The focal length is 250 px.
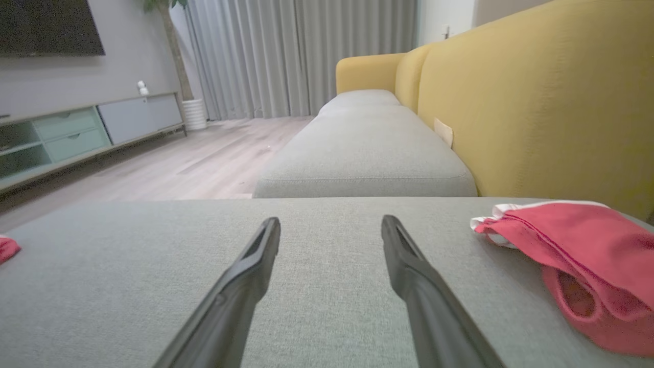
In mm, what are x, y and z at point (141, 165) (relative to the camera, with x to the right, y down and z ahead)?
(-1519, -323, 2032)

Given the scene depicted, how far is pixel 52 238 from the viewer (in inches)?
14.25

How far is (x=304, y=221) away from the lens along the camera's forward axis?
1.133 ft

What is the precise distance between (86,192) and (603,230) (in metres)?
2.268

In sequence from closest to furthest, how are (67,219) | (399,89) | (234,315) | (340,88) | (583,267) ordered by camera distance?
(234,315) → (583,267) → (67,219) → (399,89) → (340,88)

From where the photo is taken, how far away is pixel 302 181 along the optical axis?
61.9 centimetres

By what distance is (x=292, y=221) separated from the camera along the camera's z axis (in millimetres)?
348

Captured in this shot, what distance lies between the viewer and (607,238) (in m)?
0.194

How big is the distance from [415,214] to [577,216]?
0.165m

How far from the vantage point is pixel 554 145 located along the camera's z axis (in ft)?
1.437

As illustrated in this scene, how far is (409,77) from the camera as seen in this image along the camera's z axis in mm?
1615

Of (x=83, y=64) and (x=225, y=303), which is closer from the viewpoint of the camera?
(x=225, y=303)

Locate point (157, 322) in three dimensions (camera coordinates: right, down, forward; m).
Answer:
(-0.146, 0.102, 0.213)

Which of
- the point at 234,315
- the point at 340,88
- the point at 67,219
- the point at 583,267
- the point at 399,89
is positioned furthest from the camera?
the point at 340,88

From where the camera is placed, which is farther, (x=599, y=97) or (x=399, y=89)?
(x=399, y=89)

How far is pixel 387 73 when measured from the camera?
8.225 feet

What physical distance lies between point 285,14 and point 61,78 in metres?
2.473

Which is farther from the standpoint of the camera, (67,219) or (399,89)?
(399,89)

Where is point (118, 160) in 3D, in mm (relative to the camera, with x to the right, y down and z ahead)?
(-1860, -392, 2192)

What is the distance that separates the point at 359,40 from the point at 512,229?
3663 mm

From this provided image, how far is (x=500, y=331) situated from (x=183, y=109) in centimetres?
353.9

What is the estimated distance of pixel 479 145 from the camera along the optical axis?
617 mm

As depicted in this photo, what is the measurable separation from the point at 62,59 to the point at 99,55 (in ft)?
1.007
